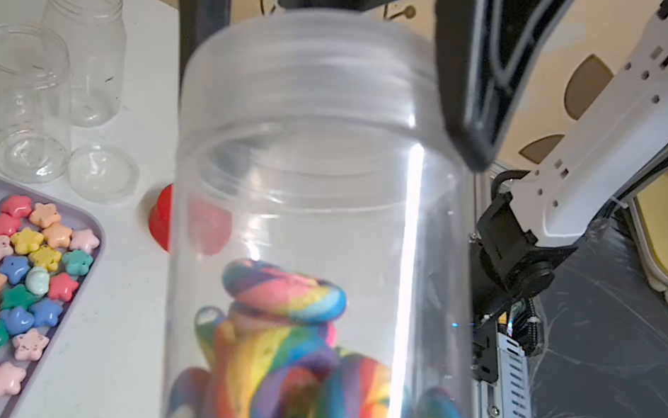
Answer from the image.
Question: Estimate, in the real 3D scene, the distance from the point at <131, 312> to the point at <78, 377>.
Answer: about 64 millimetres

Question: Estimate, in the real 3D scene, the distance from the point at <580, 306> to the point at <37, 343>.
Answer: about 654 millimetres

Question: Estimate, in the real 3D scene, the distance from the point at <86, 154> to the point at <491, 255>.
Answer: about 433 millimetres

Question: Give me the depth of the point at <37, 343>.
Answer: about 340 millimetres

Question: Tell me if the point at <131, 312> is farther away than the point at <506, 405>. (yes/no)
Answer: no

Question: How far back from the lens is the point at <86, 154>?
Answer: about 478 millimetres

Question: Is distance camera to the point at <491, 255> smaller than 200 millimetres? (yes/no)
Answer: no

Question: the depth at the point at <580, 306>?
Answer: about 669 millimetres

